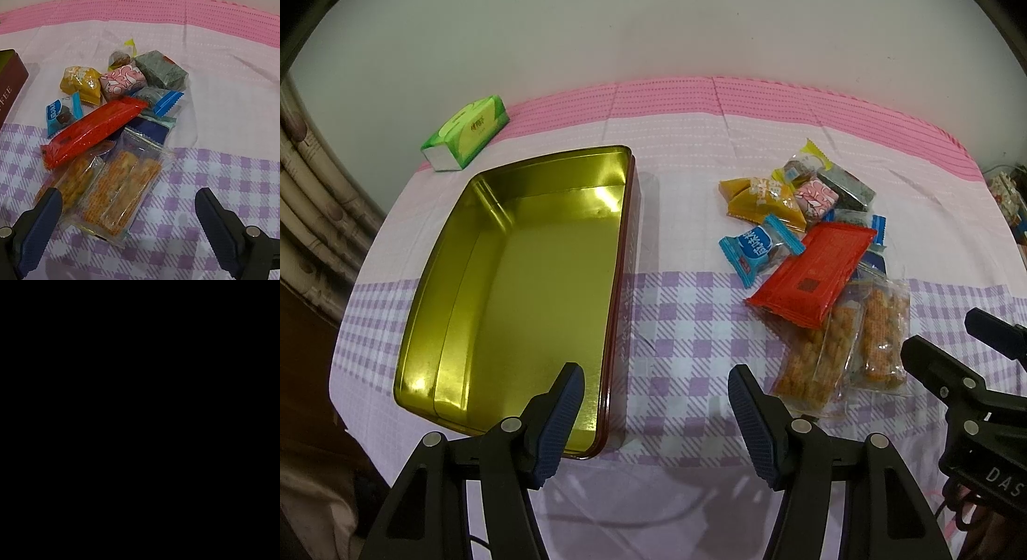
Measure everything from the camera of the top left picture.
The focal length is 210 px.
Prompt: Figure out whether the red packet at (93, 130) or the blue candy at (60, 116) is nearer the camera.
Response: The closer one is the red packet.

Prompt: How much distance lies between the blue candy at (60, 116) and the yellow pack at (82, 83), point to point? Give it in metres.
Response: 0.047 metres

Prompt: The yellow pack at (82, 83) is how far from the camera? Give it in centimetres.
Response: I'd estimate 22.9 centimetres.

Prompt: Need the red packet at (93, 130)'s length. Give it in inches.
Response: Around 4.5 inches, longest side.

